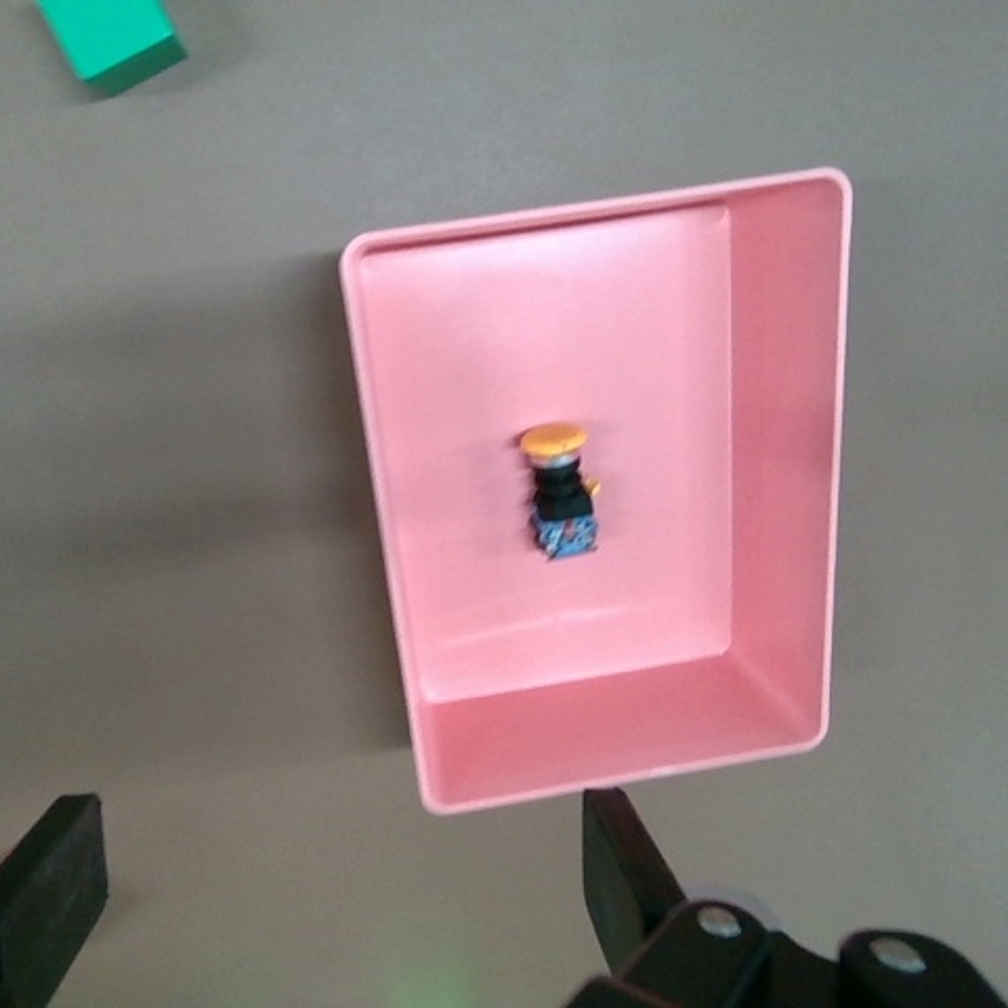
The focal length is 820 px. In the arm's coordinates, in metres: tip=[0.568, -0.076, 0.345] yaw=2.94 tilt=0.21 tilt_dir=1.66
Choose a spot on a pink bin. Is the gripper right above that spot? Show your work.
Pink bin: at (670, 324)
Spot straight below the gripper: (338, 431)
Gap right in the picture ≈ 0.199 m
Gap up in the picture ≈ 0.060 m
Picture right, in the arm's axes = (cos(yaw), sin(yaw)) = (cos(2.94), sin(2.94)) = (-0.980, 0.200)
Picture up, in the arm's axes = (-sin(yaw), cos(yaw)) = (-0.200, -0.980)
Move = gap right × picture right + gap up × picture up = 0.199 × (-0.980, 0.200) + 0.060 × (-0.200, -0.980) = (-0.207, -0.019) m
New position = tip + move = (0.568, -0.076) + (-0.207, -0.019) = (0.361, -0.095) m
Length of the move = √((-0.207)² + (-0.019)²) = 0.208 m
Lined up (within 0.02 m)? 0.208 ≥ 0.02, so no
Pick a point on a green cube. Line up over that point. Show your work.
Green cube: at (120, 43)
Spot straight below the gripper: (338, 431)
Gap right in the picture ≈ -0.095 m
Gap up in the picture ≈ 0.199 m
Picture right, in the arm's axes = (cos(yaw), sin(yaw)) = (cos(2.94), sin(2.94)) = (-0.980, 0.200)
Picture up, in the arm's axes = (-sin(yaw), cos(yaw)) = (-0.200, -0.980)
Move = gap right × picture right + gap up × picture up = -0.095 × (-0.980, 0.200) + 0.199 × (-0.200, -0.980) = (0.053, -0.214) m
New position = tip + move = (0.568, -0.076) + (0.053, -0.214) = (0.621, -0.290) m
Length of the move = √(0.053² + (-0.214)²) = 0.220 m
Lined up to begin with (within 0.02 m)? 0.220 ≥ 0.02, so no
